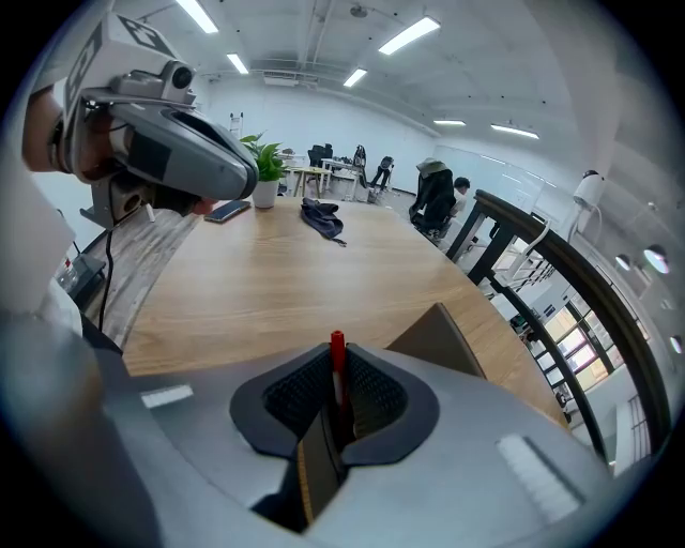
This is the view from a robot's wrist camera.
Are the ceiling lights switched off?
No, they are lit.
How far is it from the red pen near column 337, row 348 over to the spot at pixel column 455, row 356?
7.4 cm
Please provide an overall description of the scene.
The photo shows a bright, open office-like room viewed through a wide-angle lens, with a wooden table in the foreground. Gripper jaws are visible at the bottom, and another gray device is held at the upper left. Several items rest on the table, while desks, chairs and people can be seen farther back.
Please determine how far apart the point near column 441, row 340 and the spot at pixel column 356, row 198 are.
388.1 cm
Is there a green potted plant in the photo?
Yes, there is.
